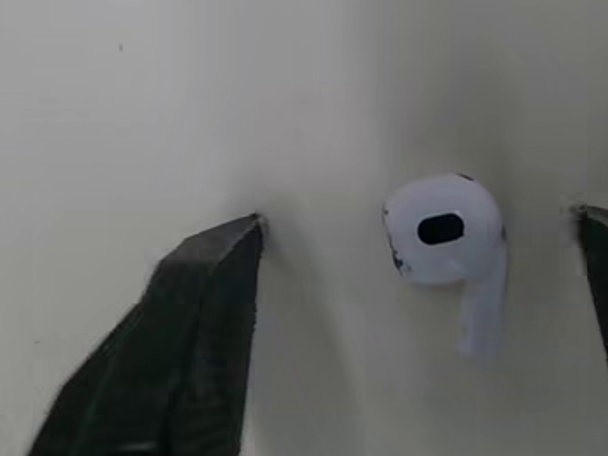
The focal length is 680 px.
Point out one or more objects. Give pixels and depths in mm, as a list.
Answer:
- loose bud (446, 248): 100 mm

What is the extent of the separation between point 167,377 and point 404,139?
0.047 metres

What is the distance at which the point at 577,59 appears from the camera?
3.50 inches

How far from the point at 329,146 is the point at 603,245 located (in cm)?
4.1

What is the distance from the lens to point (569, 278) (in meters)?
0.102

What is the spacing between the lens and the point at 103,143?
0.102 metres

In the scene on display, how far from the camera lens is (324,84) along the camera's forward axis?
93 mm

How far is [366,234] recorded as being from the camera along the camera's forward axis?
10.2 centimetres

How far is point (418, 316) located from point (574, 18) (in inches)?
1.98

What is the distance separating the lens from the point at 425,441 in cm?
11.6

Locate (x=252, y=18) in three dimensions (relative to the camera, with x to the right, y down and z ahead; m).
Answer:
(-0.007, -0.028, 0.090)

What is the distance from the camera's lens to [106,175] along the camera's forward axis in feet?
0.341

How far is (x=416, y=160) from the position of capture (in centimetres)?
9.7

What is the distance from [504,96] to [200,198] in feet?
0.154

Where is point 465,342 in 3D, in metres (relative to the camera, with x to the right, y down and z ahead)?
(0.026, 0.018, 0.108)
